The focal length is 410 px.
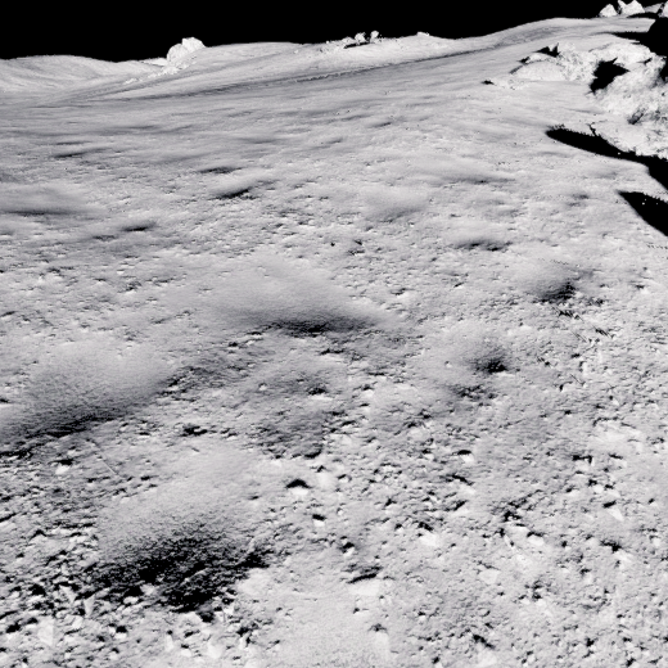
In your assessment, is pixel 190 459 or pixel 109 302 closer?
pixel 190 459

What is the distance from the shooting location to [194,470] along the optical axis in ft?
7.01

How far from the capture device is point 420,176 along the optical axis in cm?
599

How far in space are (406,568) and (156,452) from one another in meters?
1.39

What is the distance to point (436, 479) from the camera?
2158 mm

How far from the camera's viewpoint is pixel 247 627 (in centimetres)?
159

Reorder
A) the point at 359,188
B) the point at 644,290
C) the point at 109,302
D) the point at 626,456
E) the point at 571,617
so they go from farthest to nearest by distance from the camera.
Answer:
the point at 359,188, the point at 644,290, the point at 109,302, the point at 626,456, the point at 571,617

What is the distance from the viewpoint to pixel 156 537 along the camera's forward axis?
1846 mm

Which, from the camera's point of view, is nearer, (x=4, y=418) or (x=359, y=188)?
(x=4, y=418)

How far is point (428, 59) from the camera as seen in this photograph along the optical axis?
1784 centimetres

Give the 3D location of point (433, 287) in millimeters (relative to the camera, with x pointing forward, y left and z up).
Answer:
(3828, -935, 441)

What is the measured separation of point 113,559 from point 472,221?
4773mm

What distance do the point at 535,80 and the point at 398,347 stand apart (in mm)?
11901

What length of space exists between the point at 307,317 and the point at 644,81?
465 inches

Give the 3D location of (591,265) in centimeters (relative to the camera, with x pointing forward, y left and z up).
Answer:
(417, -265, 71)

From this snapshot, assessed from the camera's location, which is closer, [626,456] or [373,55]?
[626,456]

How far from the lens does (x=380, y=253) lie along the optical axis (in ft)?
14.2

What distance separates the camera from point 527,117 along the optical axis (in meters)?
8.92

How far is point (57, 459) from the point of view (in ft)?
7.09

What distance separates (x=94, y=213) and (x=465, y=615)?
18.4 feet

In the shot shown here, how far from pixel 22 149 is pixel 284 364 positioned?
8337 mm

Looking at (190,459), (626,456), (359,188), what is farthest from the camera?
(359,188)

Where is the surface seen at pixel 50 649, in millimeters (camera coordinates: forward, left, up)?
(1505, 1021, -1138)
